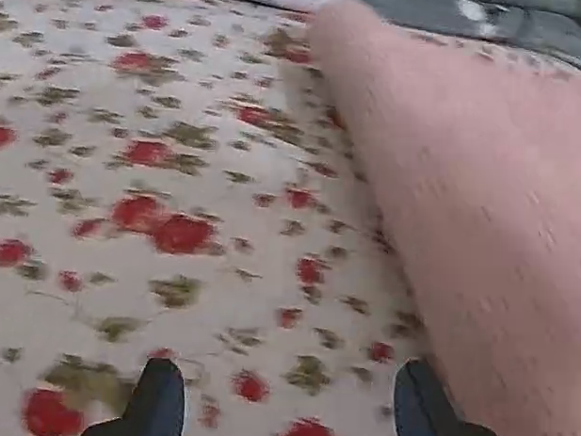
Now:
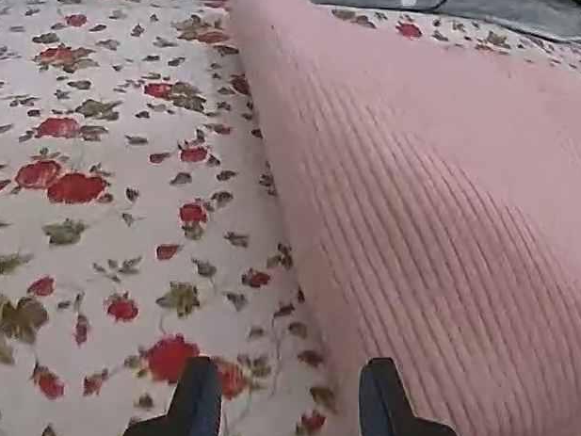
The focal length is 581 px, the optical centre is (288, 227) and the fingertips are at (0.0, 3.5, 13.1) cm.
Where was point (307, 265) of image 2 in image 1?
[430, 330]
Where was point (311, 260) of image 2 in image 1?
[434, 324]
